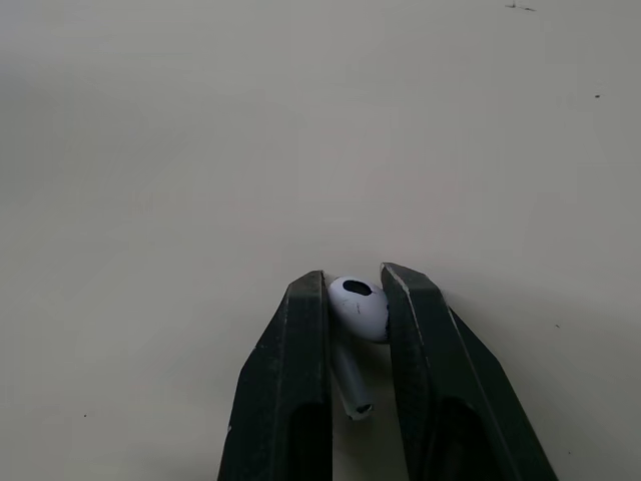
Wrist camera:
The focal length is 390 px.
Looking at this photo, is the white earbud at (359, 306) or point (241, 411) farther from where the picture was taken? the white earbud at (359, 306)
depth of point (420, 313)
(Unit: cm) 7.1 cm
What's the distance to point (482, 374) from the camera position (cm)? 6.2 cm
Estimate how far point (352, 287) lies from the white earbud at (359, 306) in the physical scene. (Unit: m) 0.006 m
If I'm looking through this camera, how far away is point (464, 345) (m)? 0.066 m
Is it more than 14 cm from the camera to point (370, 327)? nope
